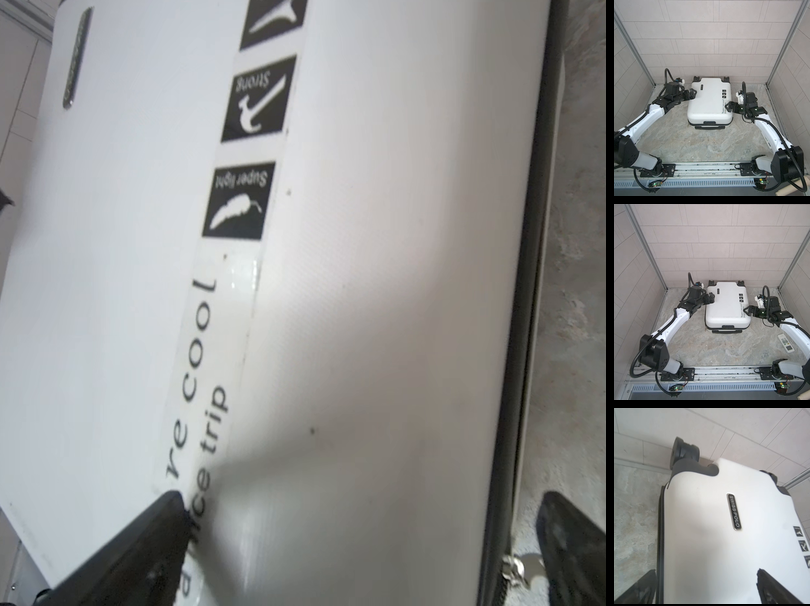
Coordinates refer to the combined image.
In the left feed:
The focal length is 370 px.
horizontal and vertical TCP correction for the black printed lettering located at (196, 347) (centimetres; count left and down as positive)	[4.2, -3.1]
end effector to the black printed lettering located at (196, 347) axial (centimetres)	2.5
